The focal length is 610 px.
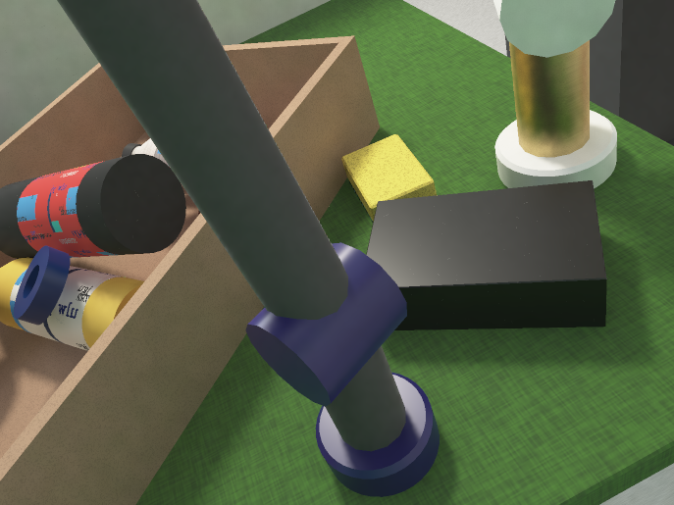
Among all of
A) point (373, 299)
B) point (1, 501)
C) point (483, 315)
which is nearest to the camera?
point (373, 299)

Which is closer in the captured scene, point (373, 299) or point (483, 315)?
point (373, 299)

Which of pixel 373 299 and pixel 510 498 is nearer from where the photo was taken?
pixel 373 299

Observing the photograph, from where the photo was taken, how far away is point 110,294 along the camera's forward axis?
20.89 inches

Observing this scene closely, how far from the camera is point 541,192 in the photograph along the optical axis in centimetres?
50.5

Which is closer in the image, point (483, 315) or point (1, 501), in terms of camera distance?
point (1, 501)

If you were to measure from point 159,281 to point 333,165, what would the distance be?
0.880 ft

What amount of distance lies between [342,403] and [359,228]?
28.2 cm

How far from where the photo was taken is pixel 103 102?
847mm

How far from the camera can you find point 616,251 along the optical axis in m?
0.510

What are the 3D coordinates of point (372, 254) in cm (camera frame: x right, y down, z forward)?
(2.9, 0.2, 50.9)

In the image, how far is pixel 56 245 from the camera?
572 millimetres

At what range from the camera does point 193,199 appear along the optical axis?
287 millimetres

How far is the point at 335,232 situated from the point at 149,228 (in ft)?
0.623

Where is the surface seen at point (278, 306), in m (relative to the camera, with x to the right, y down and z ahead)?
(-0.031, 0.028, 0.314)

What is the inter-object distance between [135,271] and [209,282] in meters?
0.204

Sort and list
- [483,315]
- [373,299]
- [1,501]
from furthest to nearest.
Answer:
[483,315] > [1,501] > [373,299]

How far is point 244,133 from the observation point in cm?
26.6

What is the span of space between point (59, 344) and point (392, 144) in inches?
16.08

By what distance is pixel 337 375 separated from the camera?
31.8 centimetres

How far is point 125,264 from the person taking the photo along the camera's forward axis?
689 mm

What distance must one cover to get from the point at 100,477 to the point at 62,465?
3.8 centimetres

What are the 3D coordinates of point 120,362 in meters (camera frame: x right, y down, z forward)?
(-0.157, 0.080, 0.434)
